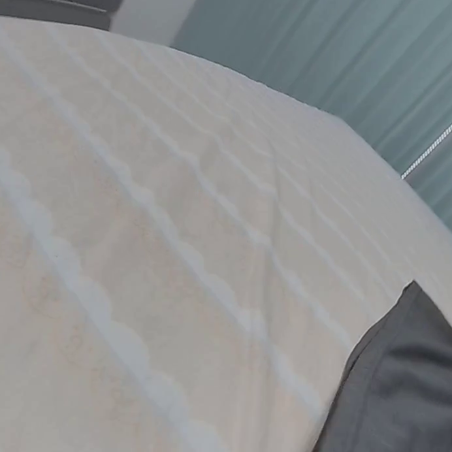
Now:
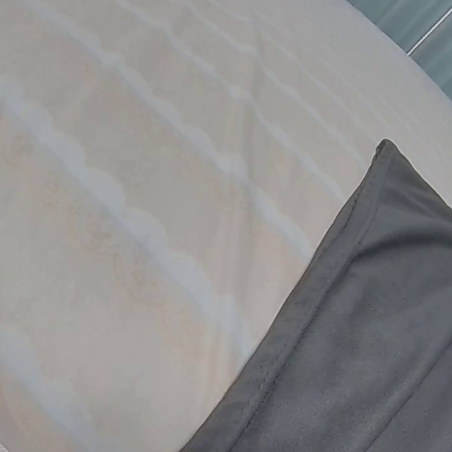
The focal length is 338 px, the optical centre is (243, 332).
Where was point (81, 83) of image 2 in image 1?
[111, 222]
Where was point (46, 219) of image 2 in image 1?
[68, 379]
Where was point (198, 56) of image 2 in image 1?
[222, 196]
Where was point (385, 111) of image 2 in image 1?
[388, 247]
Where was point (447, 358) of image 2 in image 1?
out of view
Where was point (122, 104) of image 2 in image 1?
[150, 249]
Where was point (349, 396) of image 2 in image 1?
out of view
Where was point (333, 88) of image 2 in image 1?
[342, 225]
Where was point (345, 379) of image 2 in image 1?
out of view
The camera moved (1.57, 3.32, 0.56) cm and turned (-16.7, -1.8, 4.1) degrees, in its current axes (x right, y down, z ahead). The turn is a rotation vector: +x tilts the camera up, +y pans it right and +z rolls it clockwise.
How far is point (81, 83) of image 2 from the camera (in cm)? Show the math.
In image 1: (111, 222)
Lens distortion: too large to triangulate
Depth ≈ 15.6 cm
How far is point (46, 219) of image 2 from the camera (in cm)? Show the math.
In image 1: (68, 379)
Lens distortion: too large to triangulate
Depth ≈ 12.5 cm
